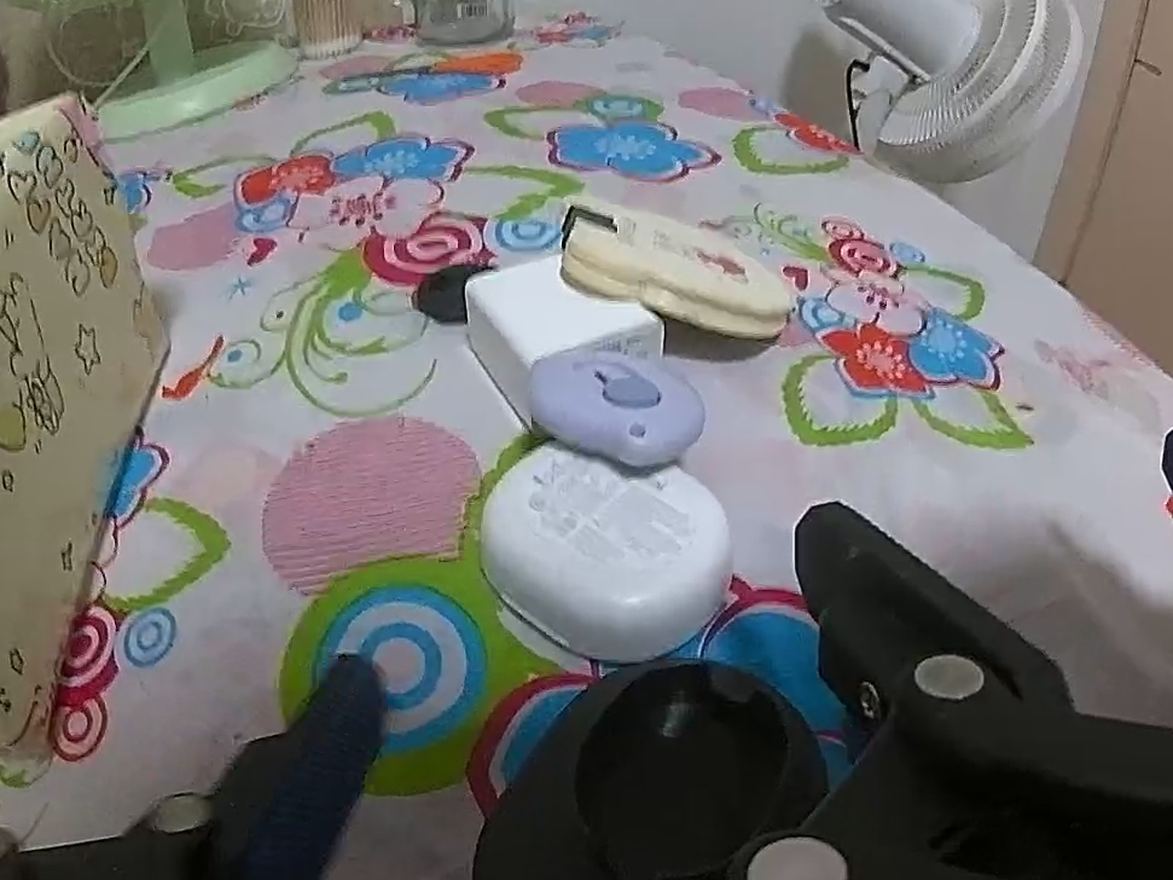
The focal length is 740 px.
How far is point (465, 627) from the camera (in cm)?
15.4
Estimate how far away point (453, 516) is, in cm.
17.5
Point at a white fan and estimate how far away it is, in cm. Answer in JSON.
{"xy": [977, 52], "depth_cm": 58.8}
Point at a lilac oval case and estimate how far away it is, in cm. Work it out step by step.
Pixel: (629, 412)
Opposite edges: (530, 389), (703, 427)
Size in the image = √((703 − 530)² + (427 − 389)²) = 177 px
True size ≈ 3.9 cm
Distance from the camera = focal length × true size ÷ size in the image = 740 × 3.9 ÷ 177 = 16.3 cm
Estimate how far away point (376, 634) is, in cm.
15.2
